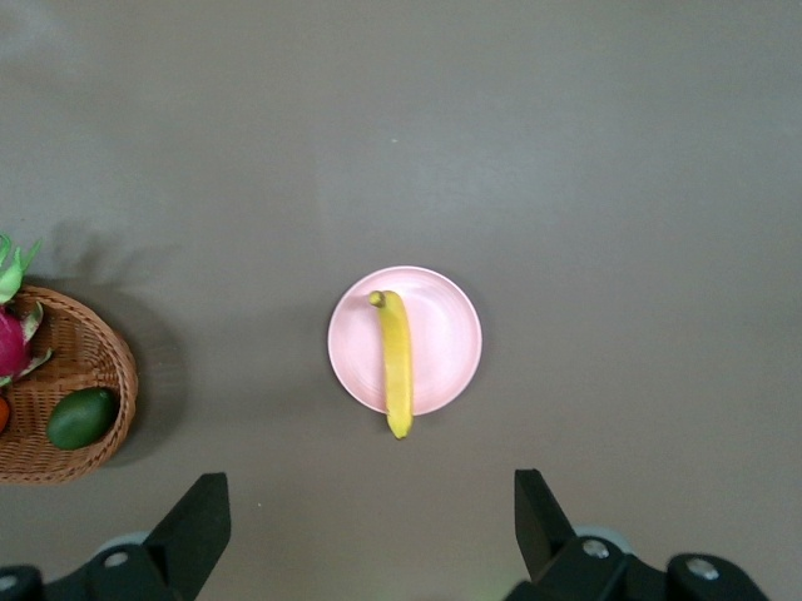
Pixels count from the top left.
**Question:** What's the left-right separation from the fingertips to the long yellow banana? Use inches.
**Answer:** right by 0.2 in

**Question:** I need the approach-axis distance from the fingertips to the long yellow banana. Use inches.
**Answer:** 17.2 in

